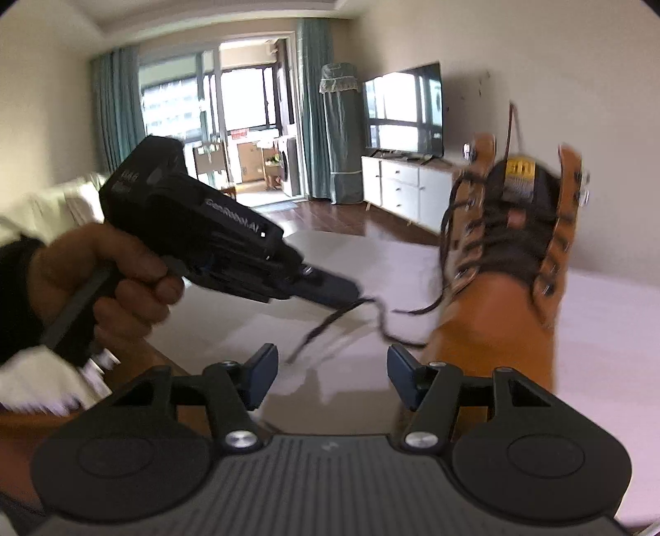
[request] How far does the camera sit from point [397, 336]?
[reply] Point [397, 336] has a depth from the camera of 0.287 m.
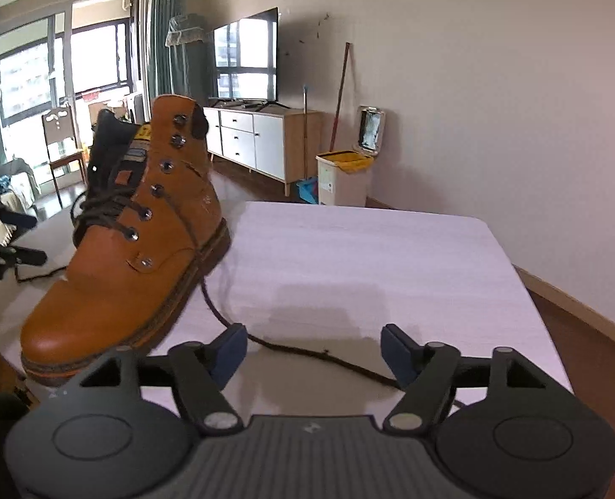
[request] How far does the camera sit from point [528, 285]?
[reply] Point [528, 285] has a depth from the camera of 1.282 m.
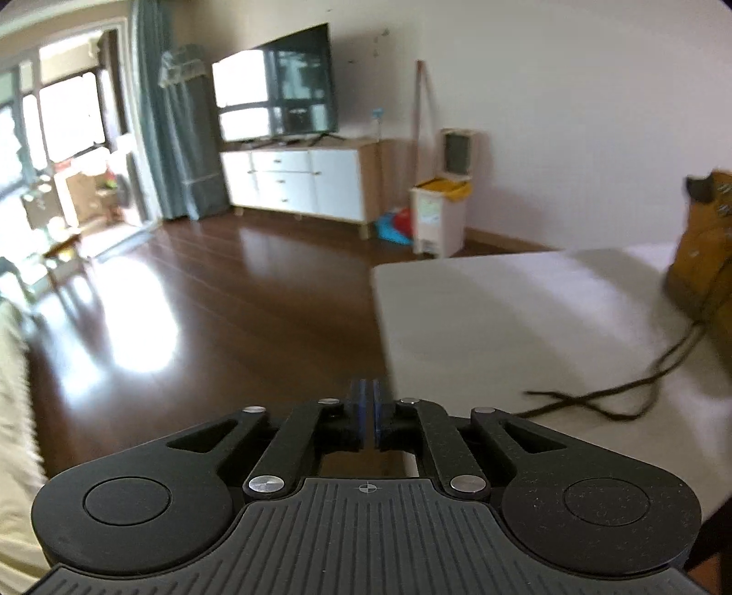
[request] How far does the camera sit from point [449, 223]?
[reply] Point [449, 223] has a depth from the camera of 1.689 m.
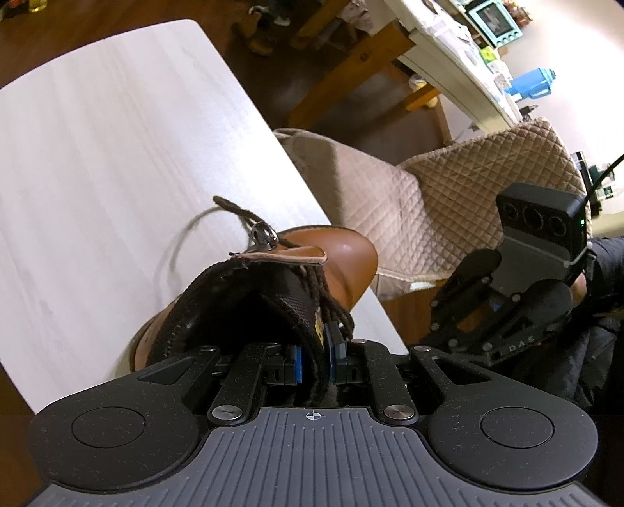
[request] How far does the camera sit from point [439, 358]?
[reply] Point [439, 358] has a depth from the camera of 0.085 m.
